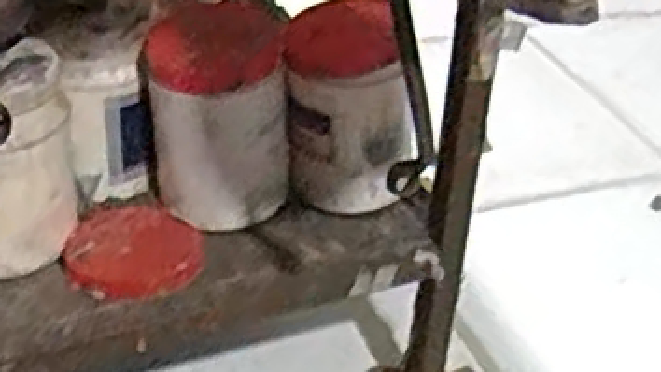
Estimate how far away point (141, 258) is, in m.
0.771
